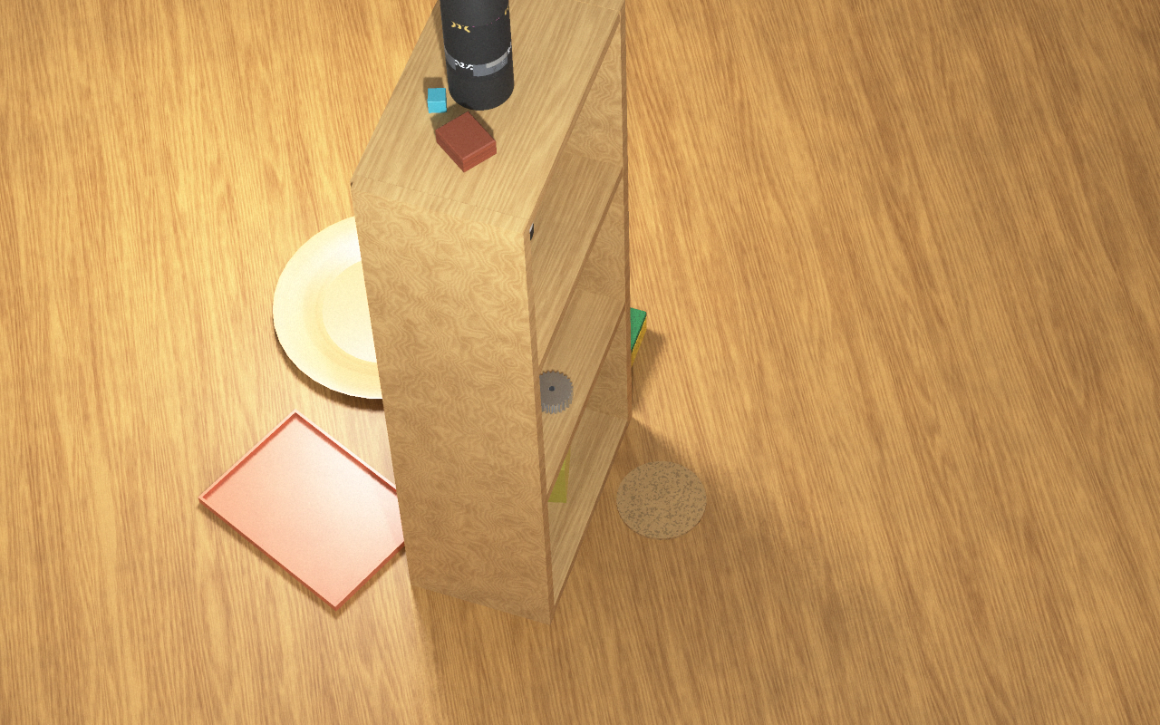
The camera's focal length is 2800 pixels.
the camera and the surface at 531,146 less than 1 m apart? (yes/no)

No

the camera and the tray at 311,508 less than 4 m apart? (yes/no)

Yes

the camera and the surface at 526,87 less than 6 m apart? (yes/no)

Yes

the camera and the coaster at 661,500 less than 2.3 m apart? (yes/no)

No

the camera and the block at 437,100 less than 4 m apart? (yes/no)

Yes

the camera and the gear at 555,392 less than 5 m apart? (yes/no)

Yes

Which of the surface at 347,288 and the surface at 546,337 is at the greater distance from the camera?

The surface at 347,288

